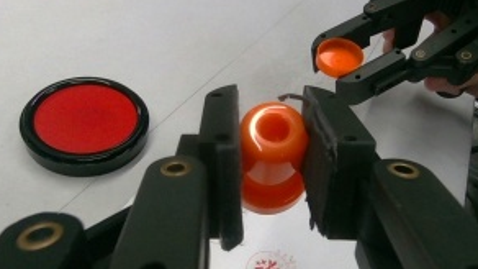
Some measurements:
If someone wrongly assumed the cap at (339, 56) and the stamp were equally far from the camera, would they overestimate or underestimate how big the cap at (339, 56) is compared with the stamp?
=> Underestimate.
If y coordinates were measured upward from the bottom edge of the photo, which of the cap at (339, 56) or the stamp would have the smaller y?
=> The stamp.
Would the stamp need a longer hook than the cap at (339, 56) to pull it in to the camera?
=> No.
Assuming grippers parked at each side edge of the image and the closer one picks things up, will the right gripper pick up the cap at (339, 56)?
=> Yes.
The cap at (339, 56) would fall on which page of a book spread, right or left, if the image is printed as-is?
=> Right.
